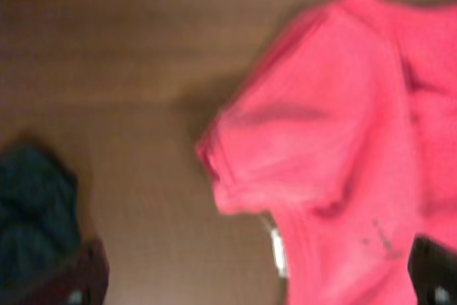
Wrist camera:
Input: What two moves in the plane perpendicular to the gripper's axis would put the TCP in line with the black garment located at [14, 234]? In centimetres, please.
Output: left by 22.0 cm, then down by 12.3 cm
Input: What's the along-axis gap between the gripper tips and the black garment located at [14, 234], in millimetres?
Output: about 141 mm
